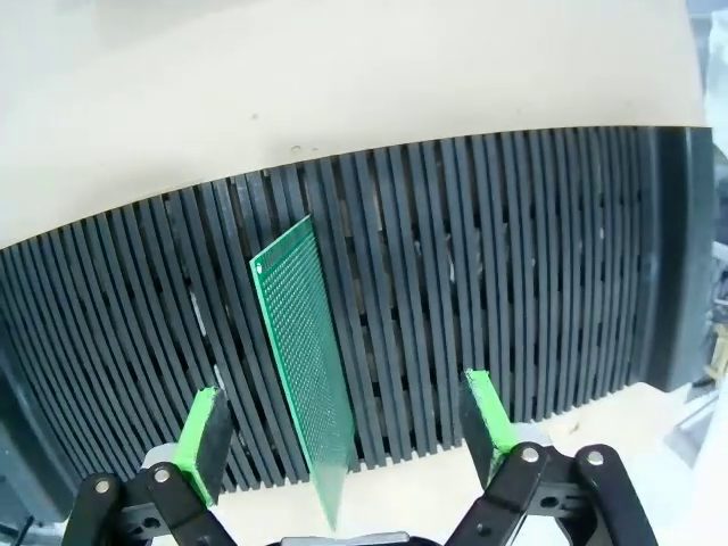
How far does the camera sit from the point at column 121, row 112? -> 17.2 cm
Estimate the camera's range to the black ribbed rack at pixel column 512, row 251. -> 20.0 cm
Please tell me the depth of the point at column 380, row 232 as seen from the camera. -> 19.1 cm
